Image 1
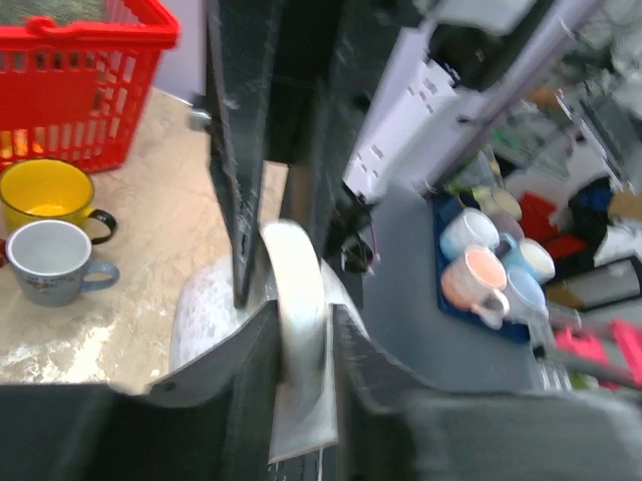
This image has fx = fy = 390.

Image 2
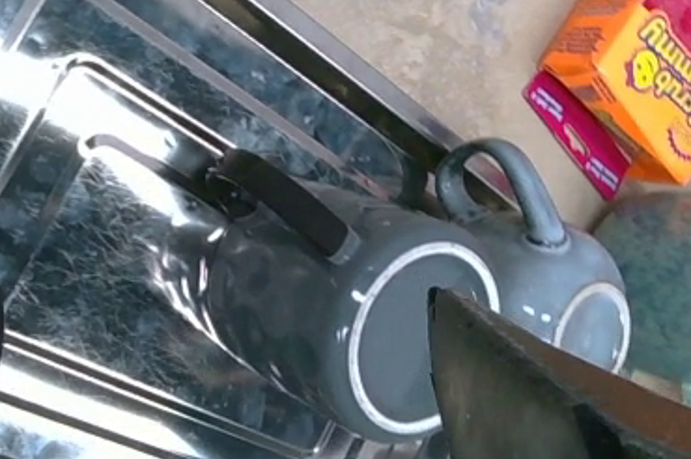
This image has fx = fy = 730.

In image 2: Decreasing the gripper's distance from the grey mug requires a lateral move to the right.
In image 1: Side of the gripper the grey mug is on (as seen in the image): left
